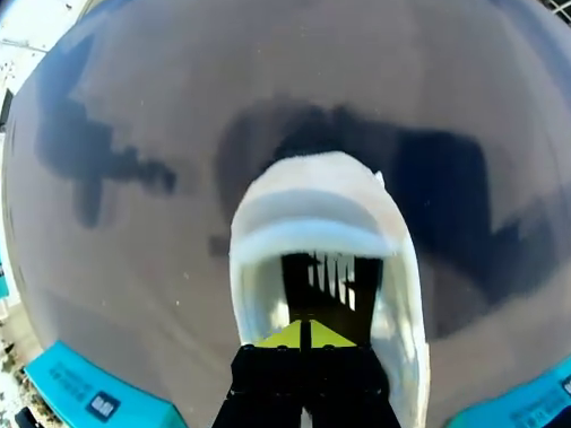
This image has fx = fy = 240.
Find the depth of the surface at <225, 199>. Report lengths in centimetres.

18.0 cm

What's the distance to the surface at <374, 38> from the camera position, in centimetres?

14.4 cm

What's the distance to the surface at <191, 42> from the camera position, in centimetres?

16.6 cm

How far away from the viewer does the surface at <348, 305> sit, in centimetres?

13.4 cm

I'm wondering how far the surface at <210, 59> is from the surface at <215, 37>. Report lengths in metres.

0.024 m

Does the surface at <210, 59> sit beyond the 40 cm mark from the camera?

nope

